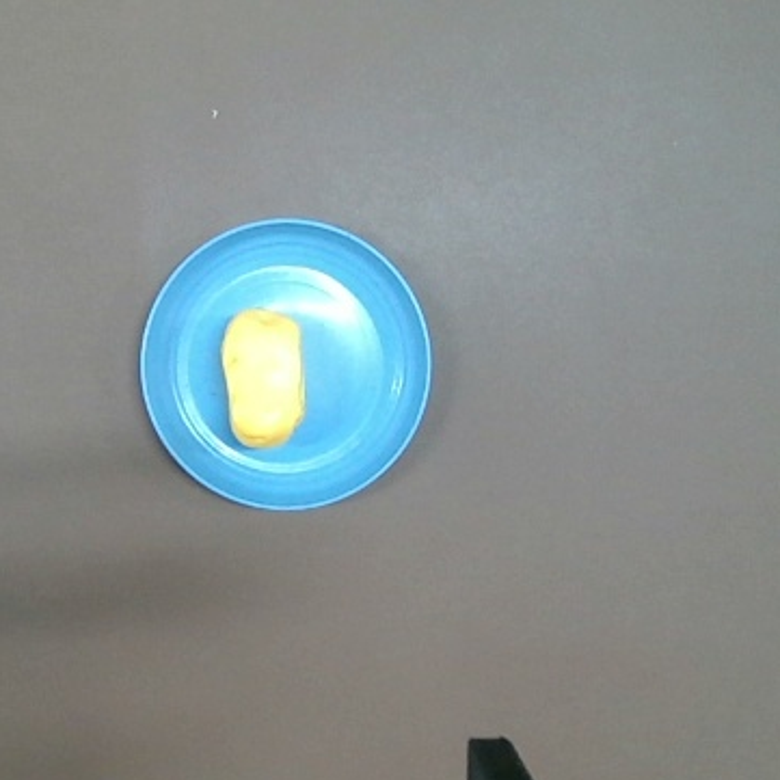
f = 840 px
Q: Which one would leave less free room on a small plate if set down on it, the plate @ <312, 273> or the yellow potato?
A: the plate
Q: When sorting by increasing size, is it an error if the yellow potato comes later than the plate @ <312, 273>?
A: yes
Q: If you covered the half of the photo that doesn't show the yellow potato, which half would stay visible, left or right?
A: left
Q: If the gripper is at the image centre, which way, right or left, must it move in the image to get away from the yellow potato?
A: right
